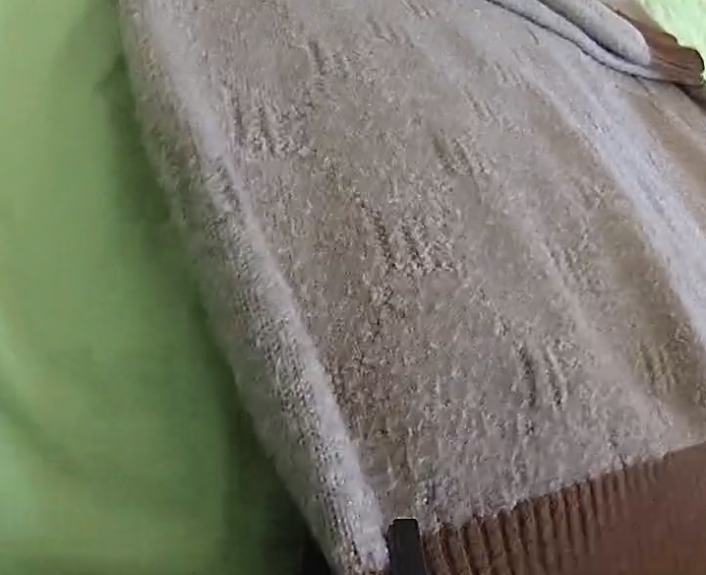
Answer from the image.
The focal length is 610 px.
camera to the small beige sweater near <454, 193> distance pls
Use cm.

Approximately 17.9 cm.

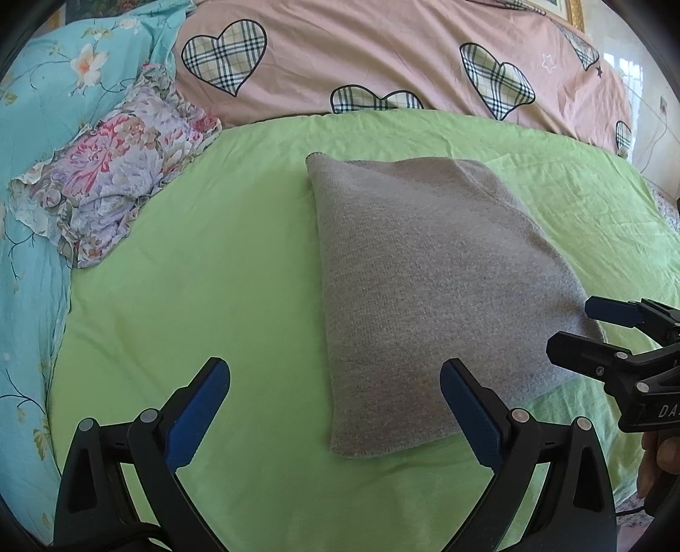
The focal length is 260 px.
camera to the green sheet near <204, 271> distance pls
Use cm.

Approximately 25.0 cm.

